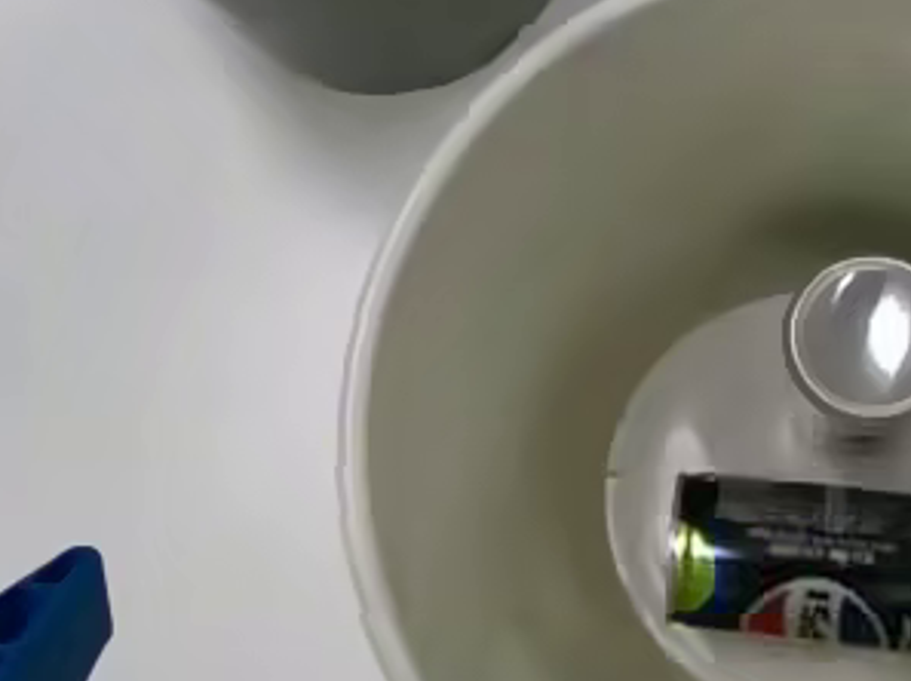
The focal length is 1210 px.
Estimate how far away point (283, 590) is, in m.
0.463
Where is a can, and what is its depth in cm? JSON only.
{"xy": [749, 559], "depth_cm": 38.9}
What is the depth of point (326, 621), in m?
0.458
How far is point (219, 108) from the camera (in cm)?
52.9
